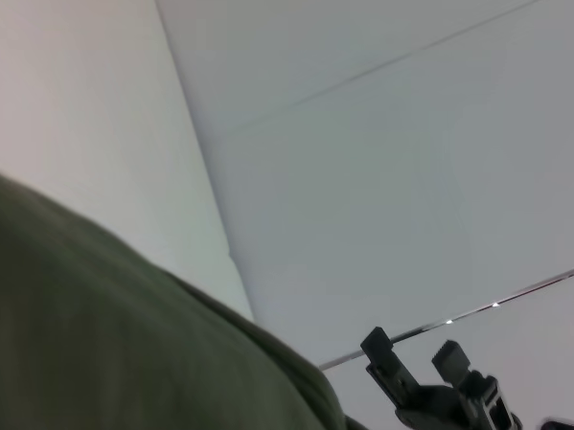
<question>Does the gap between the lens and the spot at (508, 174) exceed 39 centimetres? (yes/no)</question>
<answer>Yes.</answer>
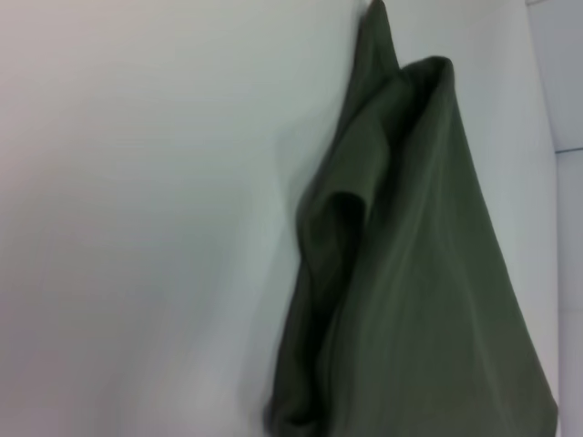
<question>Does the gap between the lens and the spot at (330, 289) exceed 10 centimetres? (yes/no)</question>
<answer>Yes.</answer>
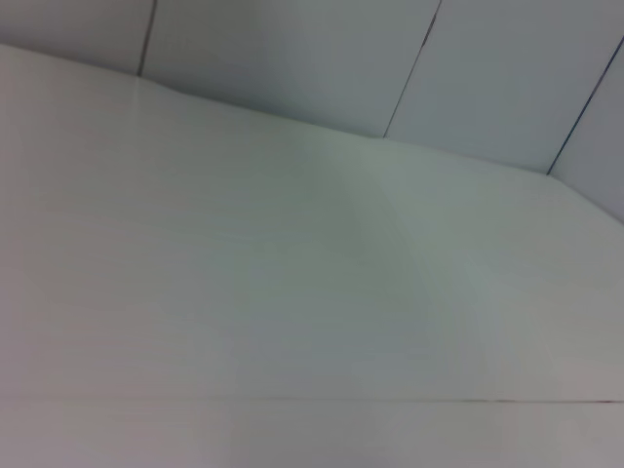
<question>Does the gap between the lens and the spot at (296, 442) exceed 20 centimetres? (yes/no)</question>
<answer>Yes.</answer>
